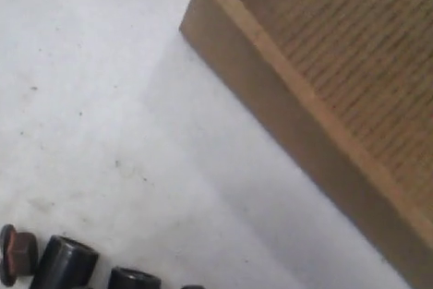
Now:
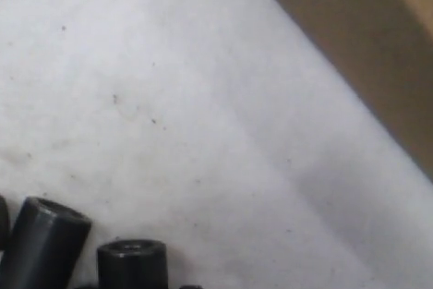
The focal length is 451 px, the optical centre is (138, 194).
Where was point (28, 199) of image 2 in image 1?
[53, 237]
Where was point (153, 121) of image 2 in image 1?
[144, 179]
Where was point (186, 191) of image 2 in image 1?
[170, 231]
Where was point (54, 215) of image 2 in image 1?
[73, 248]
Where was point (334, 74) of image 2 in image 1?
[276, 146]
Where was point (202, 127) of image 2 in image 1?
[181, 184]
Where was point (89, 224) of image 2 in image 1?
[96, 256]
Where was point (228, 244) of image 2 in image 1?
[201, 271]
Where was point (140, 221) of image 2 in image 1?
[135, 254]
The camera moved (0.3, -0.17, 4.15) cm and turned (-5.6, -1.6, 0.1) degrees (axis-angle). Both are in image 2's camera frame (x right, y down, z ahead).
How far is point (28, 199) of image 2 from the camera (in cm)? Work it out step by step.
In image 1: (53, 237)
Lens distortion: small
Without the rotation = (53, 237) rotated by (5.6, 1.6, -0.1) degrees = (66, 193)
Disparity in x = 66 - 28 = 38 px
Pixels from centre = 66 - 138 = -72 px
Depth = (focal length * move right - pixels from centre * move ahead) / disparity = (451 * 0.3 - (-72) * 4.15) / 38 = (135.3 - (-298.8)) / 38 = 434.1 / 38 = 11.4 cm
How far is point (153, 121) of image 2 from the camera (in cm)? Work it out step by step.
In image 1: (144, 179)
Lens distortion: small
Without the rotation = (144, 179) rotated by (5.6, 1.6, -0.1) degrees = (157, 135)
Disparity in y = 135 - 121 = 14 px
Pixels from centre = 135 - 194 = -59 px
Depth = (focal length * move down - pixels from centre * move ahead) / disparity = (451 * (-0.17) - (-59) * 4.15) / 14 = (-76.67 - (-244.85)) / 14 = 168.18 / 14 = 12.0 cm
